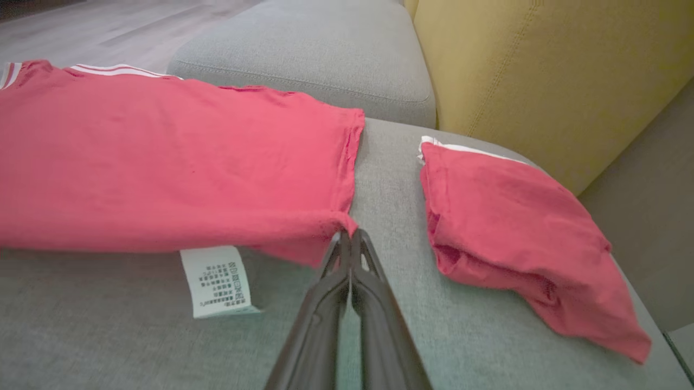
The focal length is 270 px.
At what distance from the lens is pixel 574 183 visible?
1.632 feet

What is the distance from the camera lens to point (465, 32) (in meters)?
0.50

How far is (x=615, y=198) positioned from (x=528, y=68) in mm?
298

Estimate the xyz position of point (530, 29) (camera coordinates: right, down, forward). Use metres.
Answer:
(0.246, -0.252, 0.347)

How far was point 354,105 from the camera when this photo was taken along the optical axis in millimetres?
492

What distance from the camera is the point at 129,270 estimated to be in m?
0.15

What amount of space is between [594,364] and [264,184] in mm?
253

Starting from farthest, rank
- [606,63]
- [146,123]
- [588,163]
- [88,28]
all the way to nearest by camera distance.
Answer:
[88,28] > [588,163] > [606,63] > [146,123]

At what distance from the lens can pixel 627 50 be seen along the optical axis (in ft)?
1.09

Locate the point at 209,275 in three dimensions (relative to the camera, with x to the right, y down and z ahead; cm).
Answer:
(-6.2, 2.7, 11.9)

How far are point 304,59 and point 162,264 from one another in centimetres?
48.1

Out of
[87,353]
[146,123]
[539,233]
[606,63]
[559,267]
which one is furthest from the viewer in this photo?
[606,63]

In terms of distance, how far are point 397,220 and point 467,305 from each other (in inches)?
3.05

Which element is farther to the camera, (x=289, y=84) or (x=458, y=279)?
(x=289, y=84)

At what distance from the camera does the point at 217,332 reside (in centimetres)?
13.9

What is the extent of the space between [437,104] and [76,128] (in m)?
0.58

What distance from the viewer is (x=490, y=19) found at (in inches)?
16.13

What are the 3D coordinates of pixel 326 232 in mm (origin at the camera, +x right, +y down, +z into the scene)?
(-9, 7, 113)

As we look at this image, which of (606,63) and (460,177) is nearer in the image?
(460,177)

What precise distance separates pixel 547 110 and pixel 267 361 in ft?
1.65

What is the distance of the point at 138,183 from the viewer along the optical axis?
7.05 inches

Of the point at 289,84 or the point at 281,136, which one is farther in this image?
the point at 289,84

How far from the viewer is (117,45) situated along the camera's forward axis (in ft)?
4.30
